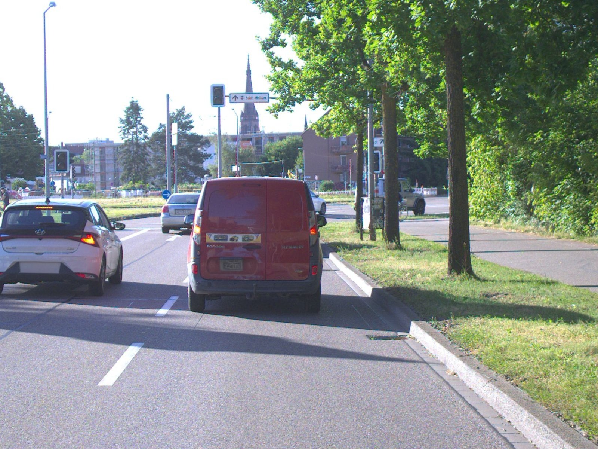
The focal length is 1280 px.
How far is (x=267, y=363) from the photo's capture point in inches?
472

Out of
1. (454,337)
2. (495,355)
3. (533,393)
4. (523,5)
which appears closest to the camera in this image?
(533,393)

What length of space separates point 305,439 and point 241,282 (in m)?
7.61

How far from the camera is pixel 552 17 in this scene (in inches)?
735

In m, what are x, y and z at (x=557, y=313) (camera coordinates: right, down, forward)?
(3.17, 1.08, 15.81)

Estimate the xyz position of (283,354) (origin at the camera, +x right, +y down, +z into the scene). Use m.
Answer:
(-0.15, 1.28, 12.67)

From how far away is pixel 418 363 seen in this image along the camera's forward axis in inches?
477

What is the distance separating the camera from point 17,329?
14.5 m

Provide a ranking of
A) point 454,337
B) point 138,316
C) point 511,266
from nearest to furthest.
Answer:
1. point 454,337
2. point 138,316
3. point 511,266

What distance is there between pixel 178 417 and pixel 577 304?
9.09 m

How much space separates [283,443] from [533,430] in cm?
161

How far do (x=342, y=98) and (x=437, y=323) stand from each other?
76.4 ft

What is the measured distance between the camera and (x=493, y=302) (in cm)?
1717

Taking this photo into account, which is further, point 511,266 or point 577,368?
point 511,266

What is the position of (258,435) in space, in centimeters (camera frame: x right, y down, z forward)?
(-27, 136, 832)

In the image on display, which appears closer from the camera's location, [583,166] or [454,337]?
[454,337]

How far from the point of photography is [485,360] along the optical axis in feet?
36.8

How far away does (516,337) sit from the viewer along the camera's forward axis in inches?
492

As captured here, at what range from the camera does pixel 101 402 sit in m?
9.54

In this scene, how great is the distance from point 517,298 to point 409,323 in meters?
2.79

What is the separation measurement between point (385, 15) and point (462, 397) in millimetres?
10032

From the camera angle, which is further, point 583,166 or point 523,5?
point 583,166

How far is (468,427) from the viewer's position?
8.80 meters
